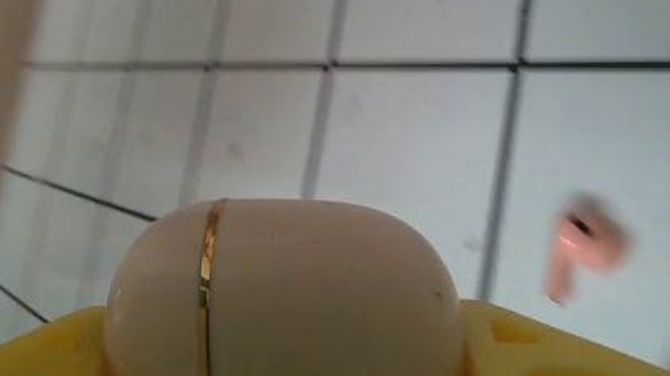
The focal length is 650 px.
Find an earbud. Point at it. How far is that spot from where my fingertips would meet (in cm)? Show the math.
Where the fingertips would meet: at (283, 346), depth ≈ 9.3 cm
Earbud: at (589, 243), depth ≈ 20.8 cm
Forward = object depth − fingertip depth = 20.8 − 9.3 = 11.5 cm
Right of the fingertips ≈ 10.1 cm
Down from the fingertips ≈ 1.0 cm
Distance = √(forward² + right² + down²) = √(11.5² + 10.1² + 1.0²) = 15.3 cm
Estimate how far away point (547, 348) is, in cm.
7.5
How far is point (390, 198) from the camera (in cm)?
28.1
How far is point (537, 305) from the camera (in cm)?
22.5
